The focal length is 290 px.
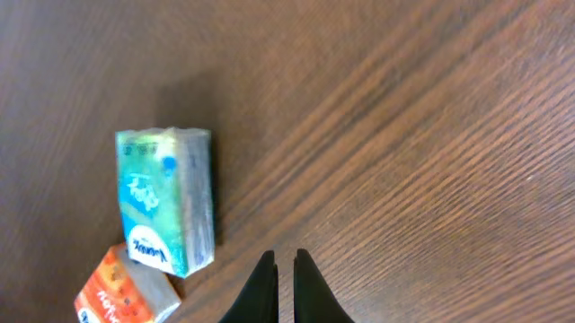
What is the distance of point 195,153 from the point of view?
14.7 centimetres

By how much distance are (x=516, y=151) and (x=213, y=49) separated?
14.3 cm

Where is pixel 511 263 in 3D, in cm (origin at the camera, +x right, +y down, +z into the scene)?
(8.1, 3.7, 10.5)

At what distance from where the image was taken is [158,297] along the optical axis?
0.575 feet

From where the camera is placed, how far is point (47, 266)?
26.8 centimetres

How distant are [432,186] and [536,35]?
0.060 metres

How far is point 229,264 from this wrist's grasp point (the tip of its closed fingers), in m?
0.082

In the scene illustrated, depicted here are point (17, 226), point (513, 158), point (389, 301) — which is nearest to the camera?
point (513, 158)

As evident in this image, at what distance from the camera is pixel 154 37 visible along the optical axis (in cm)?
17.5

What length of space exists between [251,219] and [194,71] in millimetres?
88

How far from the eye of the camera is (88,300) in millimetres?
193

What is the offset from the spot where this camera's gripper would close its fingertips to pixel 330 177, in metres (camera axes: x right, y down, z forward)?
(0.020, -0.027, 0.038)

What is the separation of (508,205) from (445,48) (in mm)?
62

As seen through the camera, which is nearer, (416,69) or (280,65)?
(416,69)

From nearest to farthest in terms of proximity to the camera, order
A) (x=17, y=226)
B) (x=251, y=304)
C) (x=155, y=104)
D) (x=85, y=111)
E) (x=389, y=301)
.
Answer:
(x=251, y=304)
(x=389, y=301)
(x=155, y=104)
(x=85, y=111)
(x=17, y=226)

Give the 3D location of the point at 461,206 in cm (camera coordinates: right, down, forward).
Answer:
(6.6, 1.7, 11.0)

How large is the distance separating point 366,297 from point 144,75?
178 mm

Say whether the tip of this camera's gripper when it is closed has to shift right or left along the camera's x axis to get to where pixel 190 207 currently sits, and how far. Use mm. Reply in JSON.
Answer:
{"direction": "left", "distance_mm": 48}

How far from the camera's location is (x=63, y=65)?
224 millimetres

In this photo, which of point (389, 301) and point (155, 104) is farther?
point (155, 104)

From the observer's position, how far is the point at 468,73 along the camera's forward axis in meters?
0.105

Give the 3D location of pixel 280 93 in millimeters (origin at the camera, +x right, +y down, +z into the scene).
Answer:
(-3, -33, 140)

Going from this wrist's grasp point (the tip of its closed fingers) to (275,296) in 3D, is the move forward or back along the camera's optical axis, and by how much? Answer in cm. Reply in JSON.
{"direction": "back", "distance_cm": 2.3}

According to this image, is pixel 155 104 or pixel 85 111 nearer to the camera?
pixel 155 104

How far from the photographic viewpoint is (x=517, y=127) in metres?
0.100

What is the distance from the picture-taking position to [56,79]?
0.230m

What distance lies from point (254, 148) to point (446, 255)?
98 millimetres
